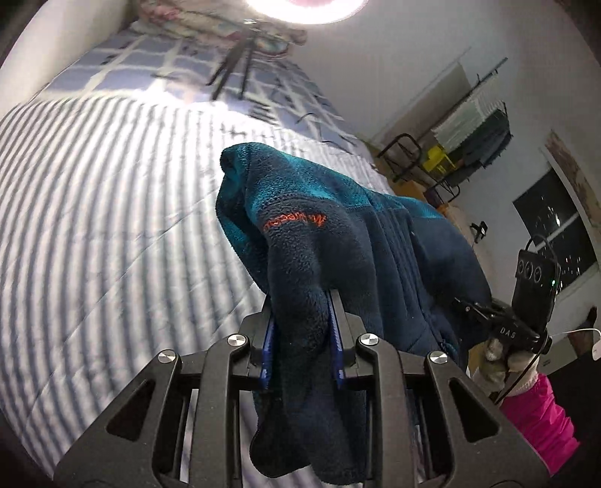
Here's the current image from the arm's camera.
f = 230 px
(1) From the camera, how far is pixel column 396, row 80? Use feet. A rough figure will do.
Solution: 5 ft
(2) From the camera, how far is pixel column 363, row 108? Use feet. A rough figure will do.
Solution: 6 ft
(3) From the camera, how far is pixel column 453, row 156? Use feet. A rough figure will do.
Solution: 7 ft
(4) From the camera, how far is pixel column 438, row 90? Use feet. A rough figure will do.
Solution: 6 ft
